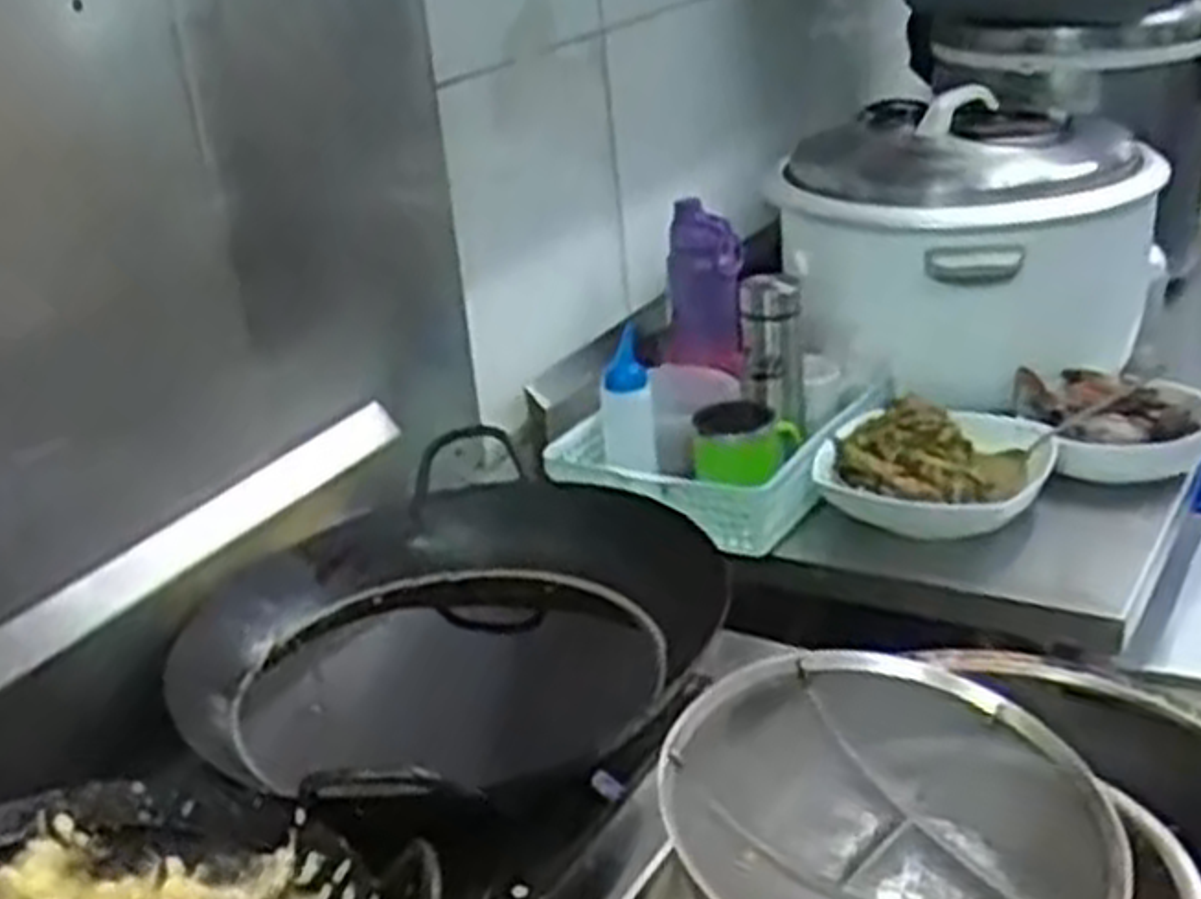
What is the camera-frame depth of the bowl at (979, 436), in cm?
140.9
